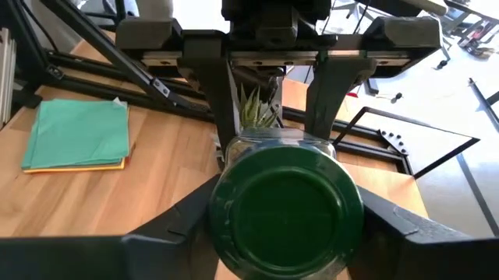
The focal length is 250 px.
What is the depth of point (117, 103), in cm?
43.0
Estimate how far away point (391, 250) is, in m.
0.063
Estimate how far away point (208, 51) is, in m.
0.142
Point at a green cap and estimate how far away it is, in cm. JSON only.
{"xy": [286, 214], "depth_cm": 7.3}
